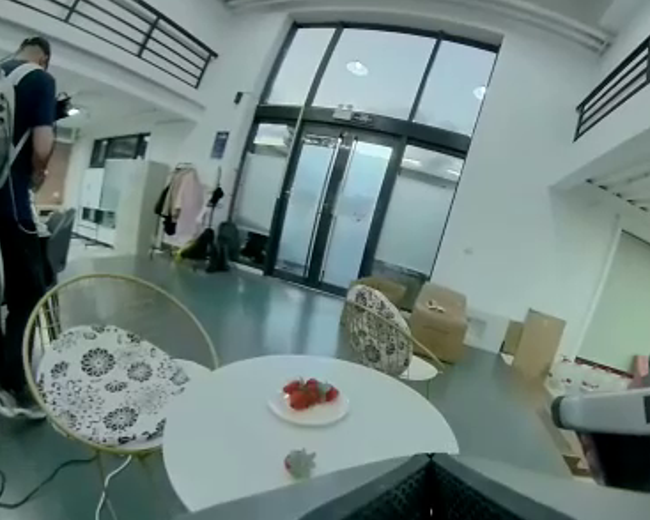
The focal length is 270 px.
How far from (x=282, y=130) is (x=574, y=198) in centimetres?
429.7

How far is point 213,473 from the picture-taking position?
275 millimetres

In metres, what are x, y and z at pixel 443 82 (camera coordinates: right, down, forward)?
(1.438, -2.619, 3.398)

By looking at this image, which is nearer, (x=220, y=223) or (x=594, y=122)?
(x=594, y=122)

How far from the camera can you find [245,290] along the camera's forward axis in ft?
11.477

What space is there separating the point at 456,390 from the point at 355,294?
4.974 feet

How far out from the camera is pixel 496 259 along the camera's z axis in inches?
114.83

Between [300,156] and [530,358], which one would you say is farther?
[300,156]

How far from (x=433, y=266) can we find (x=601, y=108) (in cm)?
279.9

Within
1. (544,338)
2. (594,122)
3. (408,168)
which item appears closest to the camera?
(594,122)

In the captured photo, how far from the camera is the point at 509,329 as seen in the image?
275.9 centimetres

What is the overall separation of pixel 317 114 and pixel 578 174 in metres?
3.572

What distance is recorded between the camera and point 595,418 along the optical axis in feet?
0.327

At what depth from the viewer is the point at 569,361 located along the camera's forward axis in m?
2.348

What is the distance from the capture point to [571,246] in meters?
2.532

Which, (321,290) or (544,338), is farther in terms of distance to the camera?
(321,290)

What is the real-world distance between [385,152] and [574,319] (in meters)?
3.502

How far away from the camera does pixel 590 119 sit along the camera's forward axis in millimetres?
2089

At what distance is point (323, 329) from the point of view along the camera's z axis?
2.748 m

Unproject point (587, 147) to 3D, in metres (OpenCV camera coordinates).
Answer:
(2.573, -1.435, 1.972)

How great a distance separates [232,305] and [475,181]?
10.470ft

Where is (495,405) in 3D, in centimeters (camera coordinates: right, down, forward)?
(133.2, 117.0, 164.1)

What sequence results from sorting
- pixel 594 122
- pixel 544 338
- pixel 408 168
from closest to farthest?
pixel 594 122
pixel 544 338
pixel 408 168
